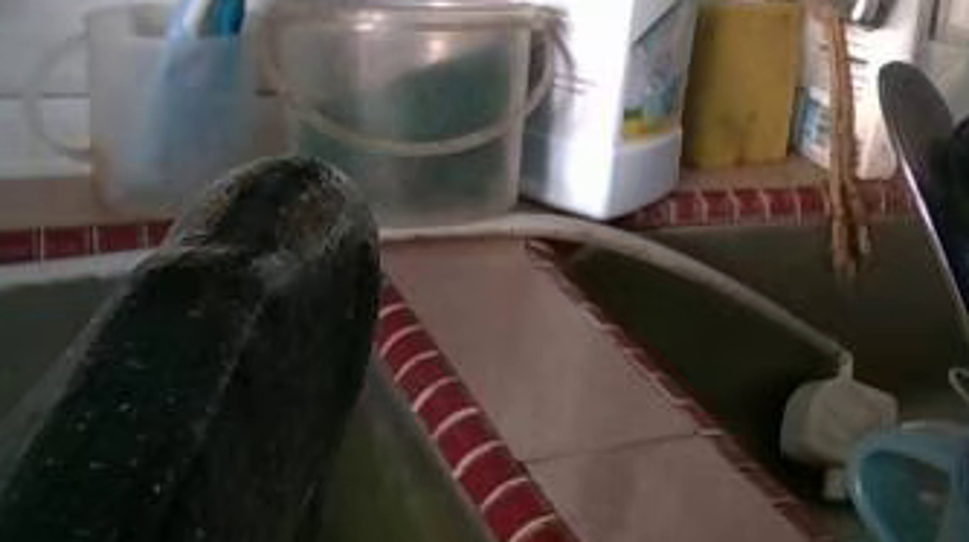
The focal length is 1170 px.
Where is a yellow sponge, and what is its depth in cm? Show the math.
Position in the image: (747, 59)
Opposite edges: (737, 163), (747, 4)
Size in the image = sqrt((747 - 737)^2 + (163 - 4)^2) = 159 px
Physical size ≈ 8.9 cm
Distance = focal length * physical size / size in the image = 1170 * 8.9 / 159 = 65.5 cm
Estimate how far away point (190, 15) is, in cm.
46.7
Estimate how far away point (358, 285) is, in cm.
10.0
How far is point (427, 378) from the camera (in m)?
0.394
